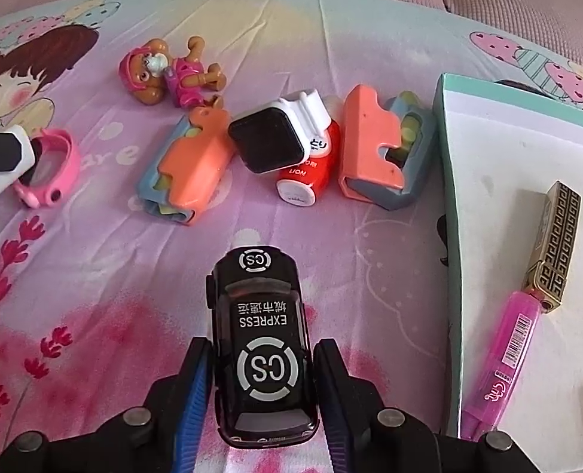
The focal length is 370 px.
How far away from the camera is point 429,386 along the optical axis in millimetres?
147

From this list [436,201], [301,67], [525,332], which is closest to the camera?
[525,332]

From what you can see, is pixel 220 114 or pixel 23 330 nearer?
pixel 23 330

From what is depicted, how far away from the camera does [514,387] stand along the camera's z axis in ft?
0.44

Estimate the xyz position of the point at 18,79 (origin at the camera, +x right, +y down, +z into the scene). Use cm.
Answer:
(-26.3, -16.1, 26.4)

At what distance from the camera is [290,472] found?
5.00 inches

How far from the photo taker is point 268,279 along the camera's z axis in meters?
0.12

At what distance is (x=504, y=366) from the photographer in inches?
5.43

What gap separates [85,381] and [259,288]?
0.10m

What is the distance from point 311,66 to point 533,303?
8.36 inches

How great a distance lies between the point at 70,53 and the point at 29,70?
0.158 ft

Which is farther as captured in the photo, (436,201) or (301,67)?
(301,67)

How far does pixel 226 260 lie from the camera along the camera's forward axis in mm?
124

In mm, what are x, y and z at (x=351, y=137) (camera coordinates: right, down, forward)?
(32, -52, 187)

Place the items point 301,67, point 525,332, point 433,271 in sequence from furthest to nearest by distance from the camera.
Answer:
point 301,67 → point 433,271 → point 525,332

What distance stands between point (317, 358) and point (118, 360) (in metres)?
0.10

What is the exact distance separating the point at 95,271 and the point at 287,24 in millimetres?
252

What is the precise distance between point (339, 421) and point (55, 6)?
0.57 metres

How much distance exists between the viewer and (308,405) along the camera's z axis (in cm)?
9.6

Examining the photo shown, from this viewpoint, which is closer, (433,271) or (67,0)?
(433,271)

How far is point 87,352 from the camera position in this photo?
0.15 meters

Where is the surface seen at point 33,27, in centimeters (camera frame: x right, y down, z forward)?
(-31.7, -27.4, 32.3)

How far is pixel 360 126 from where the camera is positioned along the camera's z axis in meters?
0.19
